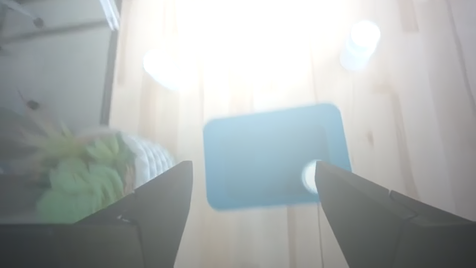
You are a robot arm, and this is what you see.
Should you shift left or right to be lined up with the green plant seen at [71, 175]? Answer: Left, I think.
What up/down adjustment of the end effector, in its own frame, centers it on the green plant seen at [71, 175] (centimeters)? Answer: That's 8 cm down, gripper frame.
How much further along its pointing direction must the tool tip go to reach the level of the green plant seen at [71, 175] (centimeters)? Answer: 13 cm forward.
